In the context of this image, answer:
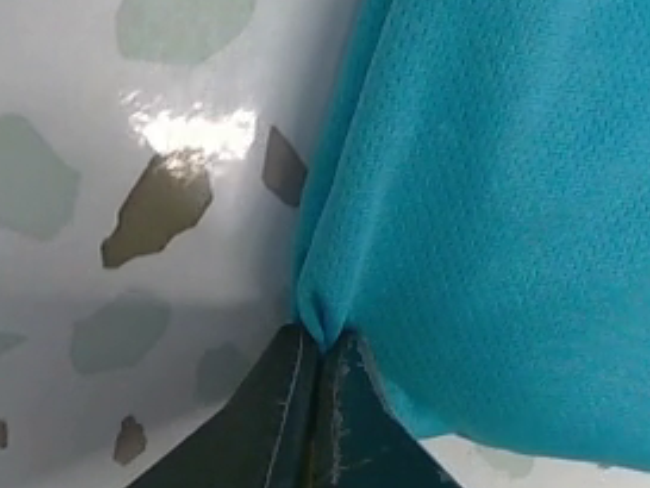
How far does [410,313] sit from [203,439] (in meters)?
0.055

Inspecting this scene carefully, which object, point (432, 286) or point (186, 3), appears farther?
point (432, 286)

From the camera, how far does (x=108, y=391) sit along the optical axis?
0.141m

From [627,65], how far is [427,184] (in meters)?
0.038

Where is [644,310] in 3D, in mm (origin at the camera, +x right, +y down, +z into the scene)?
(55, 11, 157)

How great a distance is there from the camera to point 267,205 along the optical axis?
0.459 feet

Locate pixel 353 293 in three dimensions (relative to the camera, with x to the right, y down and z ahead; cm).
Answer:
(0.5, 0.7, 14.3)

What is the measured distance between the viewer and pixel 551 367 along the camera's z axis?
15.4 centimetres

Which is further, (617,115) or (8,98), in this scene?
(617,115)

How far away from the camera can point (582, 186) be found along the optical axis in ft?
0.476

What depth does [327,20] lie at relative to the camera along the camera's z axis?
0.132 metres

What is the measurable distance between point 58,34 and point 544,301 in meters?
0.084

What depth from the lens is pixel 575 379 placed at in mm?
157

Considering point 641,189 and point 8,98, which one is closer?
point 8,98

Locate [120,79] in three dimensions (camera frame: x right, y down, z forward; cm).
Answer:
(-2.7, -2.2, 12.2)

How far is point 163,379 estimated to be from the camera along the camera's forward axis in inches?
5.69

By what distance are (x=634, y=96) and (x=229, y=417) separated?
0.276 ft

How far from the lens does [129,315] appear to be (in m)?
0.137

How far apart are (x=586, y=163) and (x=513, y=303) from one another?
25mm

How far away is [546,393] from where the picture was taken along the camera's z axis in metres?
0.156
